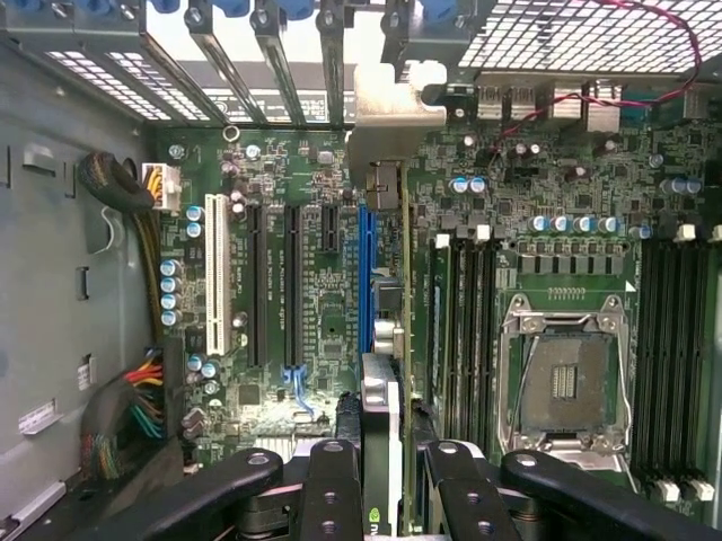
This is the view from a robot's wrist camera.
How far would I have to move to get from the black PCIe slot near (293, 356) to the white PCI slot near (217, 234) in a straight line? 7.9 centimeters
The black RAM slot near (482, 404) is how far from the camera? 25.6 centimeters
